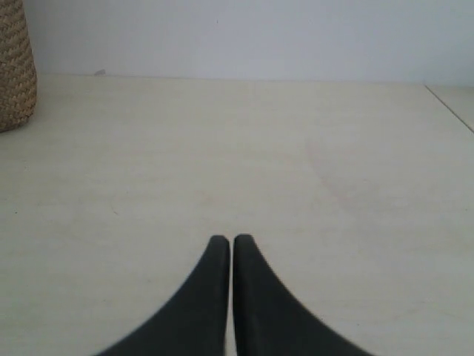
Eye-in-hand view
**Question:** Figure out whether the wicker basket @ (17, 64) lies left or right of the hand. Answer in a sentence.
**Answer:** To reach the wicker basket @ (17, 64), the hand has to go left.

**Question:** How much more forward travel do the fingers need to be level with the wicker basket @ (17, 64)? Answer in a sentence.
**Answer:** In the gripper's forward direction, the gap from the tips to the wicker basket @ (17, 64) measures 35.9 centimetres.

